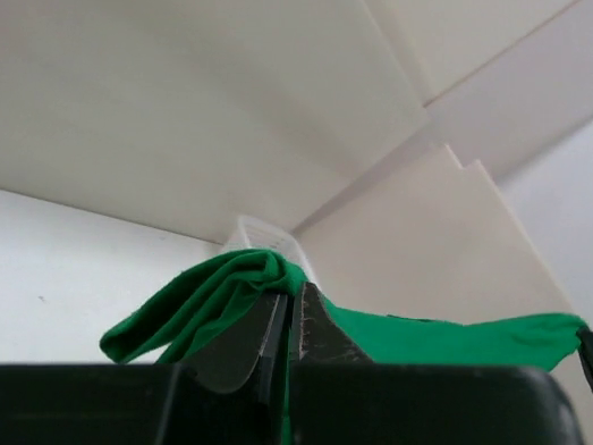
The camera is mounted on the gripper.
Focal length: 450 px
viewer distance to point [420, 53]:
82cm.
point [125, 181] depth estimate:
73cm.
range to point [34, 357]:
53cm.
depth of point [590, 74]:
115cm.
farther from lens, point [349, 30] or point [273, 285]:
Point [349, 30].
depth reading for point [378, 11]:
70cm.
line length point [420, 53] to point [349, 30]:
19cm.
